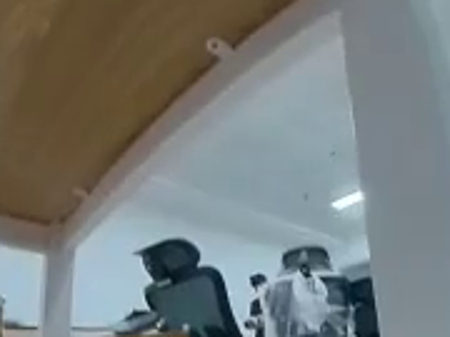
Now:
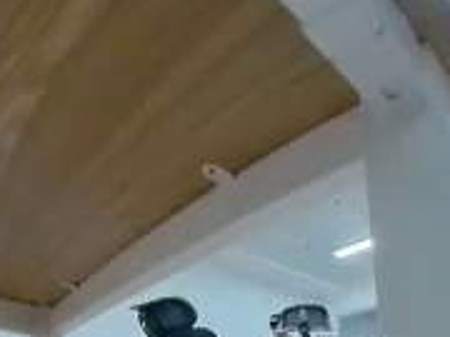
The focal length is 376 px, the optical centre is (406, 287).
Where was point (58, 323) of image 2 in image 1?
[70, 234]
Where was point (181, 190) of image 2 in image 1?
[185, 70]
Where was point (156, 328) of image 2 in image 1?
[161, 270]
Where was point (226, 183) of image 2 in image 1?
[226, 57]
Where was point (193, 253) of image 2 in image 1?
[199, 121]
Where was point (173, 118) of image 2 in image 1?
out of view
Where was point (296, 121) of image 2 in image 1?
out of view
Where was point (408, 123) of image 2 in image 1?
out of view
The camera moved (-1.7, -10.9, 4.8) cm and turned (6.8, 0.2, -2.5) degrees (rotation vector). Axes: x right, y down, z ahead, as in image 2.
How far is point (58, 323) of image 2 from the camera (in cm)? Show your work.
Same point in image 1: (70, 234)
Lens distortion: too large to triangulate
Depth by eye ≈ 47.1 cm
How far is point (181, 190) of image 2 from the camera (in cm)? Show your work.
Same point in image 1: (185, 70)
Lens distortion: too large to triangulate
Depth by eye ≈ 29.8 cm
